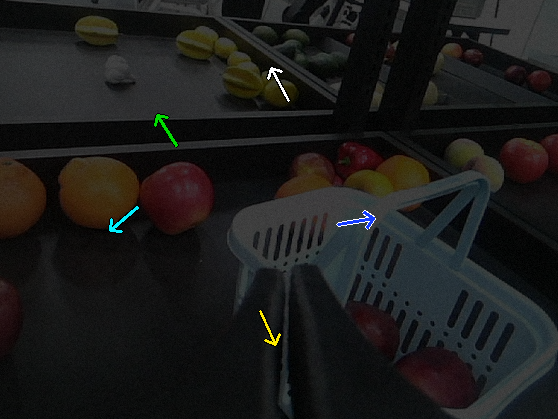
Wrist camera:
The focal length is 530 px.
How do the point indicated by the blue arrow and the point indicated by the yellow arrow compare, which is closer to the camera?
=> the point indicated by the yellow arrow
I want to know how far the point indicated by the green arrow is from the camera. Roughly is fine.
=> 883 millimetres
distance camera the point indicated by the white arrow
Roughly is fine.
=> 1320 millimetres
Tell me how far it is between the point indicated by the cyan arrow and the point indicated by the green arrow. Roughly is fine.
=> 251 millimetres
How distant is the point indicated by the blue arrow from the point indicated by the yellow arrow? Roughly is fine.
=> 313 millimetres
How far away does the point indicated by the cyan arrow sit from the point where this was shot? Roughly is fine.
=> 714 millimetres
